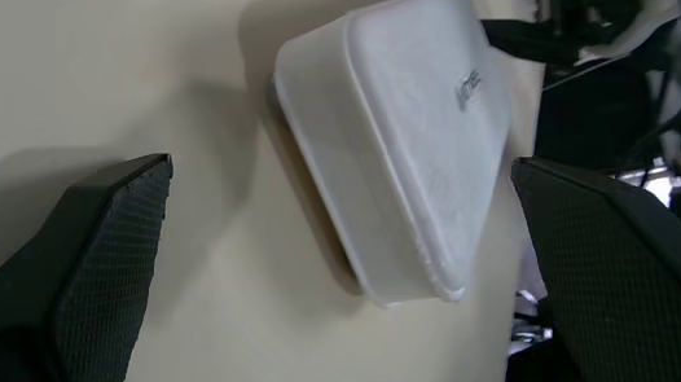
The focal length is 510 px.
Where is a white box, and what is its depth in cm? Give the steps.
Location: (391, 92)
Opposite edges: (357, 11), (470, 266)
Span in pixels = √((470 - 357)² + (266 - 11)²) = 279 px
Real span ≈ 7.8 cm
Depth = focal length × real span / span in pixels = 510 × 7.8 / 279 = 14.3 cm
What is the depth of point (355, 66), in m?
0.124
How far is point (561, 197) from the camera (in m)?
0.084
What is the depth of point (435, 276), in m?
0.133
